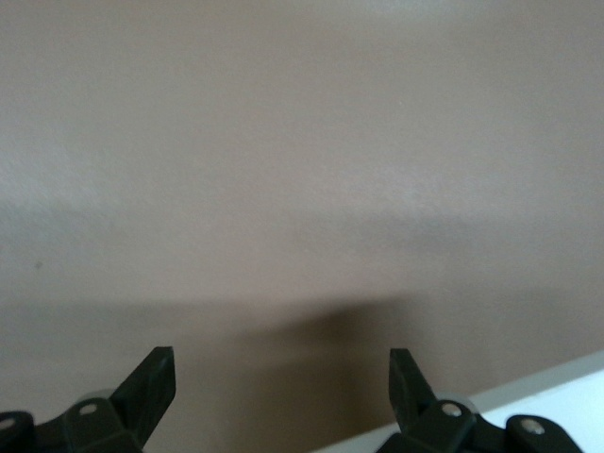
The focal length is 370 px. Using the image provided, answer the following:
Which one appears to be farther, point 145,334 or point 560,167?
point 560,167

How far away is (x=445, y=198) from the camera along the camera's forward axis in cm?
30.6

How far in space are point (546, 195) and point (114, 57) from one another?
368 millimetres

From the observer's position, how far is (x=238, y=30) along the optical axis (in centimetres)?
26.6

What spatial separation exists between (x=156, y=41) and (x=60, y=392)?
254 mm

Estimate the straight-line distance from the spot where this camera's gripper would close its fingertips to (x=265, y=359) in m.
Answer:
0.125

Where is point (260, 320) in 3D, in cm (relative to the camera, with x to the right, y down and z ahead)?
(-3.4, 6.8, 27.9)

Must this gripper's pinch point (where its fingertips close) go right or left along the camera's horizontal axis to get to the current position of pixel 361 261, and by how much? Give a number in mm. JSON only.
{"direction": "right", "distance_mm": 56}

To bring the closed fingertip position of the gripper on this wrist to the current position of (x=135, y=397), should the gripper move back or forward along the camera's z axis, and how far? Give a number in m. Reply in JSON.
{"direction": "back", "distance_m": 0.047}

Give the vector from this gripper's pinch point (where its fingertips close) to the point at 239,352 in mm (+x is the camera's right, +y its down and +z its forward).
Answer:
(-40, 30, 113)

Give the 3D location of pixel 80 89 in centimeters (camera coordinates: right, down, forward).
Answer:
(-15.3, -9.6, 24.7)

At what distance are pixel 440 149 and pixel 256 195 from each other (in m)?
0.157

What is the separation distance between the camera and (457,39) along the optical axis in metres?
0.302

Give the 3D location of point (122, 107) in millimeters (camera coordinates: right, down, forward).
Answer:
(-127, -86, 252)

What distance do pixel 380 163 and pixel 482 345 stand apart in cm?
18.5

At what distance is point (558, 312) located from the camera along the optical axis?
33.5 centimetres

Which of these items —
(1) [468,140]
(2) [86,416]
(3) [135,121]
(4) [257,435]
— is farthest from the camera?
(1) [468,140]

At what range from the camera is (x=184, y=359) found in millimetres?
269

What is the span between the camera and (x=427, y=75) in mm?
297

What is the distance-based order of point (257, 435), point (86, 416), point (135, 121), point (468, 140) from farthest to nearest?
point (468, 140) > point (257, 435) > point (135, 121) > point (86, 416)

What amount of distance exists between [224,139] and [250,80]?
0.048 metres

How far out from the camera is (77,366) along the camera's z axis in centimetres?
25.4

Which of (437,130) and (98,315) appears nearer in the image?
(98,315)

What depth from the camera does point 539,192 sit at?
324mm

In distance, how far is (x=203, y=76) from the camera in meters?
0.262

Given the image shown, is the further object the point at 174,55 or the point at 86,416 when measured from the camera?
the point at 174,55

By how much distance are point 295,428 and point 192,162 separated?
8.70 inches
